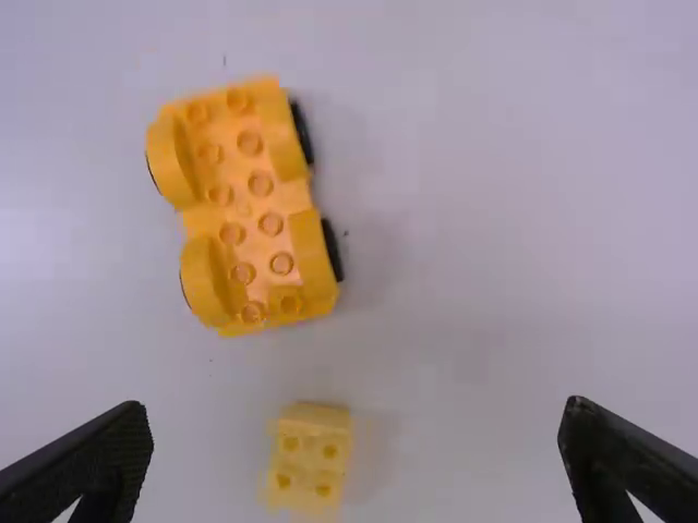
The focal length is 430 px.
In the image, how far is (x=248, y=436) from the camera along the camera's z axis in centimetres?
19.1

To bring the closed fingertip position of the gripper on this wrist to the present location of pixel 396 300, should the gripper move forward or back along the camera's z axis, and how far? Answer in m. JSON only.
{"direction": "forward", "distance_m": 0.089}

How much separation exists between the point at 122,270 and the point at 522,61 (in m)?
0.192

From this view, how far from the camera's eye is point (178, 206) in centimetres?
16.2

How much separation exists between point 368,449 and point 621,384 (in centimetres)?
11.4

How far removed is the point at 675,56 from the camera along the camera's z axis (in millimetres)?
172

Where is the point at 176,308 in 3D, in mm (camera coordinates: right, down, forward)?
(-77, 19, 188)

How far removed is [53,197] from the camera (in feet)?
0.610

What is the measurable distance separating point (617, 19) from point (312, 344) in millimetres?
184

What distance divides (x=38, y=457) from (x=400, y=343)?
137 millimetres

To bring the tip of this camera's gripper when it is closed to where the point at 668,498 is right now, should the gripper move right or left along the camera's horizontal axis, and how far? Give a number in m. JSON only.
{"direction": "right", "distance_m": 0.047}

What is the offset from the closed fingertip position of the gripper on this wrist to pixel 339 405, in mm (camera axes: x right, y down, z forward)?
(-5, 27, 94)

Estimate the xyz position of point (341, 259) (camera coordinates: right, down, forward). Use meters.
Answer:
(-0.004, -0.003, 0.183)

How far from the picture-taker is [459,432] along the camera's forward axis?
18.8 centimetres

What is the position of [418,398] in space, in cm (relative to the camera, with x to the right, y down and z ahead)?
(3.0, 5.8, 18.7)

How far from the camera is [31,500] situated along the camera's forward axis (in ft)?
0.204

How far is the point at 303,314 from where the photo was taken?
16.7 cm

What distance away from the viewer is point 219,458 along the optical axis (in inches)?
7.59

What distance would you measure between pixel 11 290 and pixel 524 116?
9.29 inches

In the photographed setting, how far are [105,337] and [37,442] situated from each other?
0.200 ft

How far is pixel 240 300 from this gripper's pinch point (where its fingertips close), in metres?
0.085

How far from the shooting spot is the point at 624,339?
182 mm
